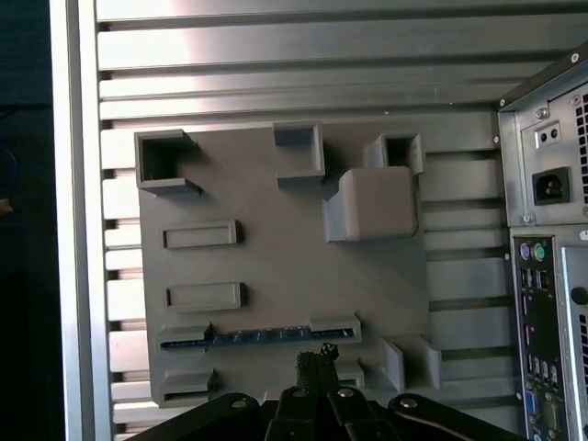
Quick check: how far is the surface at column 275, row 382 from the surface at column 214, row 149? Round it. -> 18cm
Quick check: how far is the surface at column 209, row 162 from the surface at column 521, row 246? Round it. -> 24cm
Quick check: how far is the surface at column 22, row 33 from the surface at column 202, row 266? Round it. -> 131cm
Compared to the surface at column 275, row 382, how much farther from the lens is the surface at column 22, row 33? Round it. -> 84cm
